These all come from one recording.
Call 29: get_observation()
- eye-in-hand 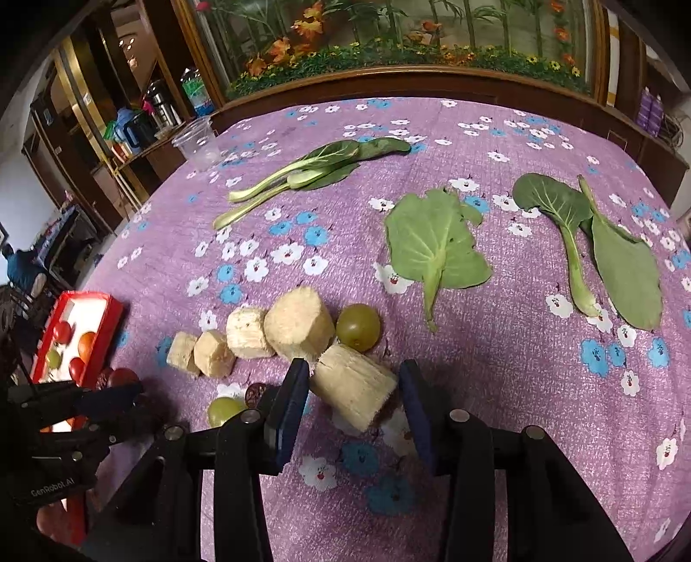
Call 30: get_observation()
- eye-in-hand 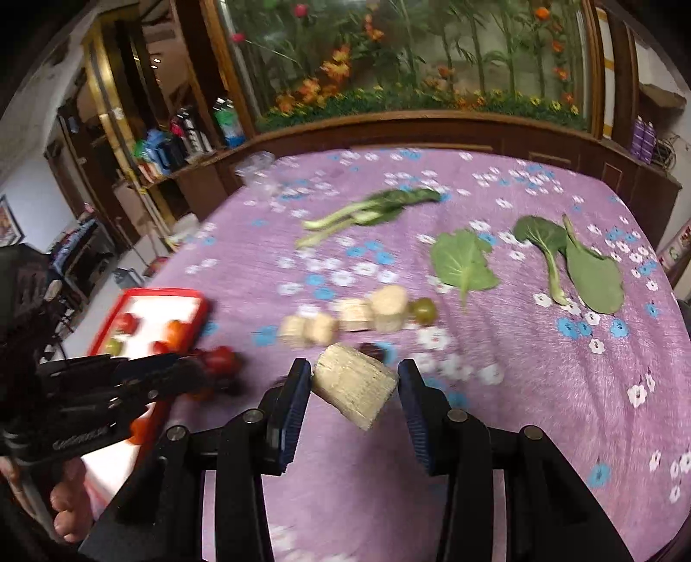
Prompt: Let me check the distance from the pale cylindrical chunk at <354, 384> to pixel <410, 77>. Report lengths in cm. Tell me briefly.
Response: Looks like 131.8cm.

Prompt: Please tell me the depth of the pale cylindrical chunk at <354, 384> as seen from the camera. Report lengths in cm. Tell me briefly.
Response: The depth is 11.0cm.

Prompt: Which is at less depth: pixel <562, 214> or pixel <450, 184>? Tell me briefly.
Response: Pixel <562, 214> is closest.

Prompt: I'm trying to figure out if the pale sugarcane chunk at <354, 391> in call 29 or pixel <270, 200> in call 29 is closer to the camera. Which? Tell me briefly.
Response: The nearer one is the pale sugarcane chunk at <354, 391> in call 29.

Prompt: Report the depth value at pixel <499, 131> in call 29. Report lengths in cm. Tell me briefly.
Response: About 27.3cm from the camera.

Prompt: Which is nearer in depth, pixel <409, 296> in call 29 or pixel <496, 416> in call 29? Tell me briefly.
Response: Pixel <496, 416> in call 29 sits closer.

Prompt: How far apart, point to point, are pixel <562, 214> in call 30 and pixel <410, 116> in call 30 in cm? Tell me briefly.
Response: The distance is about 92.4cm.

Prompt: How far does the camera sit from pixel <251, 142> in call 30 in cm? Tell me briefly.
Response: Maybe 120.7cm.

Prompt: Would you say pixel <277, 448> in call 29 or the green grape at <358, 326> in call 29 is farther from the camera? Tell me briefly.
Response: The green grape at <358, 326> in call 29 sits farther back.

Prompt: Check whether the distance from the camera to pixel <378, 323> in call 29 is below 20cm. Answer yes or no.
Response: yes

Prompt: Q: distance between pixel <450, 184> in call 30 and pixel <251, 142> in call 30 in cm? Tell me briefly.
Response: Roughly 126.7cm in a straight line.

